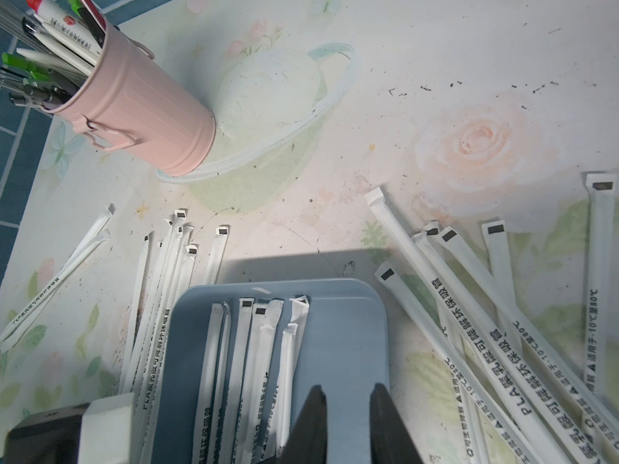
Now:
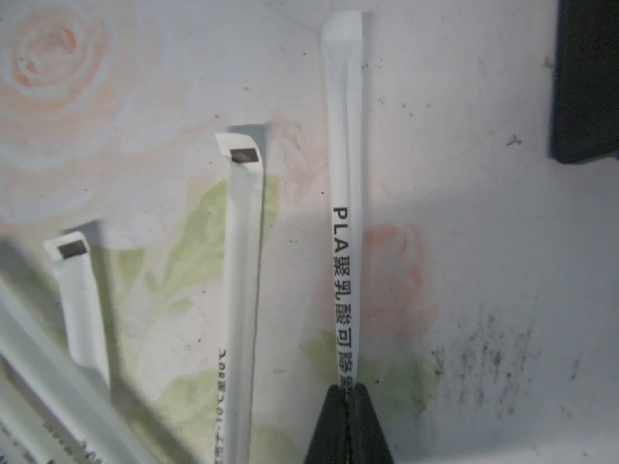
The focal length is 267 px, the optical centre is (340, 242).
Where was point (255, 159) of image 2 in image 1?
[610, 188]
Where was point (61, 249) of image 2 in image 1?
[489, 228]
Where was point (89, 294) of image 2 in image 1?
[501, 252]
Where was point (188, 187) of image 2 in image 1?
[559, 202]
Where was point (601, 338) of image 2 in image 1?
out of view
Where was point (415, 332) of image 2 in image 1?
out of view
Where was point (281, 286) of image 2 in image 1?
out of view
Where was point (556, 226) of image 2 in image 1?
out of view
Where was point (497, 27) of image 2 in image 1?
out of view
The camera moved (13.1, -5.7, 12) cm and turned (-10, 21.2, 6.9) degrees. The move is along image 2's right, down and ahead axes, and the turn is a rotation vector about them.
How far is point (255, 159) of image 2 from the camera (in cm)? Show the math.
In image 1: (610, 188)
Lens distortion: small
With the camera's turn undone = (610, 188) rotated by (10, -21.2, -6.9) degrees = (459, 135)
Shift in x = 459 − 255 = 204 px
Pixels from centre = 459 − 340 = 119 px
Depth = (focal length × move right − pixels from centre × move ahead) / shift = (267 × 13.1 − 119 × 12) / 204 = (3497.7 − 1428) / 204 = 2069.7 / 204 = 10.1 cm
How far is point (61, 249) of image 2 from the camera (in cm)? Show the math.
In image 1: (489, 228)
Lens distortion: small
With the camera's turn undone = (489, 228) rotated by (10, -21.2, -6.9) degrees = (375, 174)
Shift in x = 375 − 61 = 314 px
Pixels from centre = 375 − 340 = 35 px
Depth = (focal length × move right − pixels from centre × move ahead) / shift = (267 × 13.1 − 35 × 12) / 314 = (3497.7 − 420) / 314 = 3077.7 / 314 = 9.8 cm
